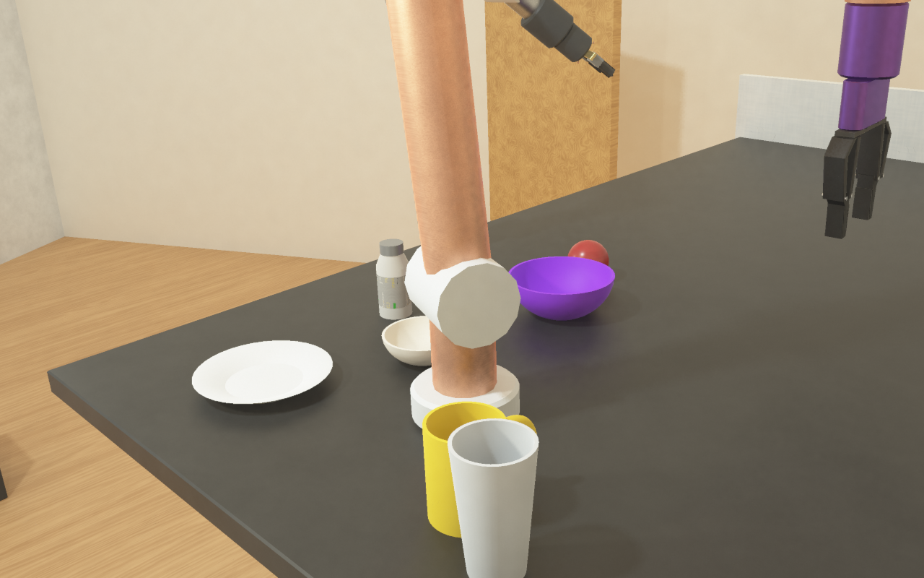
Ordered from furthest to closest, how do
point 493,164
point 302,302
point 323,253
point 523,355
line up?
point 323,253
point 493,164
point 302,302
point 523,355

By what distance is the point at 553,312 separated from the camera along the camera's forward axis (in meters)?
1.090

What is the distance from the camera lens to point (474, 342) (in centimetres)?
83.8

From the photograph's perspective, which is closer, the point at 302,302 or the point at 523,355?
the point at 523,355

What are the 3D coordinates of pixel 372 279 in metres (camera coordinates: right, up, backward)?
(-0.127, 0.013, -1.277)

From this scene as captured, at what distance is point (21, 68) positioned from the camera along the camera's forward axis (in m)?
3.900

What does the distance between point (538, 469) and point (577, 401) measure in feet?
0.436

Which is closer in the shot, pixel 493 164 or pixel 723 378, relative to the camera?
pixel 723 378

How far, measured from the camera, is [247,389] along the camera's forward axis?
0.974m

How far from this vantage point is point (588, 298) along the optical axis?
1.079 m

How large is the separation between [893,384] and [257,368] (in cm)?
68.5

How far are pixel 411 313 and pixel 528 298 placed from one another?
16.0cm

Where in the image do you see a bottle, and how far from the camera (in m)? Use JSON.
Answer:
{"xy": [393, 280], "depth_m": 1.124}

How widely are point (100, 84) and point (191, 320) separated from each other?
1289 millimetres

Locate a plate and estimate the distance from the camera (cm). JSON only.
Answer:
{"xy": [262, 372], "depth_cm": 101.0}

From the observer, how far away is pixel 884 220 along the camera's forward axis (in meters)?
1.438

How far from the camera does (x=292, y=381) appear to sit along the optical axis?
988mm

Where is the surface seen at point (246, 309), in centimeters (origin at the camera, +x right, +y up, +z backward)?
(-28.5, -2.7, -119.3)

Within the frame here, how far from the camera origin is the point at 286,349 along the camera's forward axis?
3.423ft
